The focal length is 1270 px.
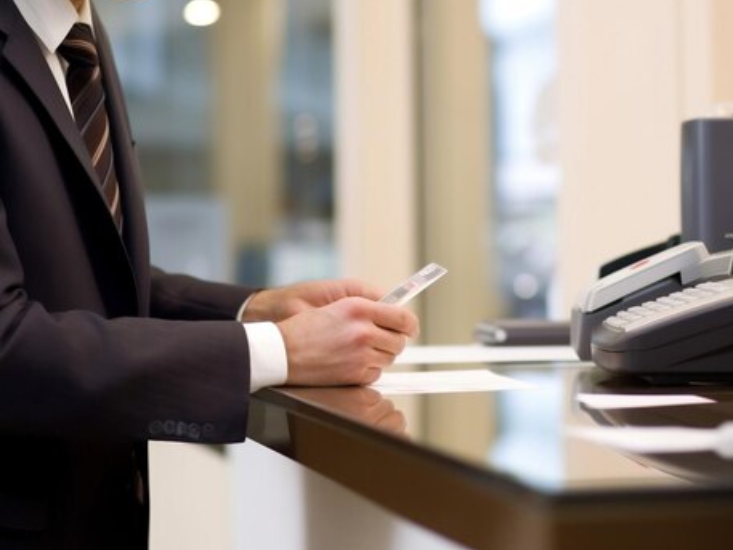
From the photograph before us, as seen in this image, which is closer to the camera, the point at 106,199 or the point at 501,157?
the point at 106,199

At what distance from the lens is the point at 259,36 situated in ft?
17.5

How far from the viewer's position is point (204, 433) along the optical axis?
132 cm

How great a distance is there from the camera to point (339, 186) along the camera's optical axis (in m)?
5.07

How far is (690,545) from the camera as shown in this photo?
0.70 metres

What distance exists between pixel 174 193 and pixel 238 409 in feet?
13.1

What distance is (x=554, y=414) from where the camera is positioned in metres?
1.09

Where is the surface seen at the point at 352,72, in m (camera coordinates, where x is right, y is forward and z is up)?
(-0.06, 4.91, 0.78)

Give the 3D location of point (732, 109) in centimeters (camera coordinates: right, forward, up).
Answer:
(61, 212, 28)

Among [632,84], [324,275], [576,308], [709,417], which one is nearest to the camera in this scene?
[709,417]

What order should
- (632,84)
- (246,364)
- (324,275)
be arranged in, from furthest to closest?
(324,275), (632,84), (246,364)

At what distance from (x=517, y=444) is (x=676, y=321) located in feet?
1.69

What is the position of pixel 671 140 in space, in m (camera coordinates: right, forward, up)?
(0.74, 3.09, 0.33)

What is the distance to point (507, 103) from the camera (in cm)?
463

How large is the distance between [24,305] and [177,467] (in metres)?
2.17

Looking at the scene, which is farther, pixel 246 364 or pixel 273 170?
pixel 273 170

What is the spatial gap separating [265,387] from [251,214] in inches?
159

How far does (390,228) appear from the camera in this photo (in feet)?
16.1

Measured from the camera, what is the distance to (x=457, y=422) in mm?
1001

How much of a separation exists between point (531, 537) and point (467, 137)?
4.25 m

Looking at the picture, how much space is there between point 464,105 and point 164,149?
4.14 ft

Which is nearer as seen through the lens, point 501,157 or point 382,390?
point 382,390

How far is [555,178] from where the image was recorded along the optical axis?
4063 mm
